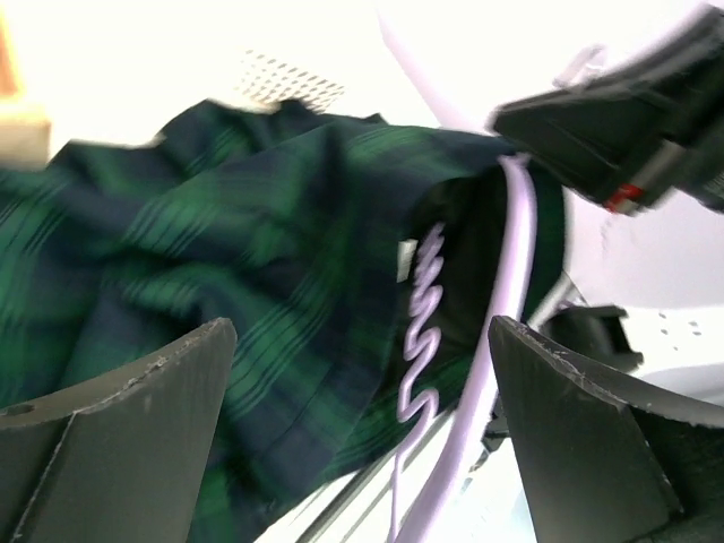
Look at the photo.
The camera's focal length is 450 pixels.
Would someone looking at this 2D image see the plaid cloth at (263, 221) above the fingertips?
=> yes
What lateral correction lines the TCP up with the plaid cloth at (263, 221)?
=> left by 7 centimeters
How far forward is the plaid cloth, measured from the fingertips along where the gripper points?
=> 16 centimeters
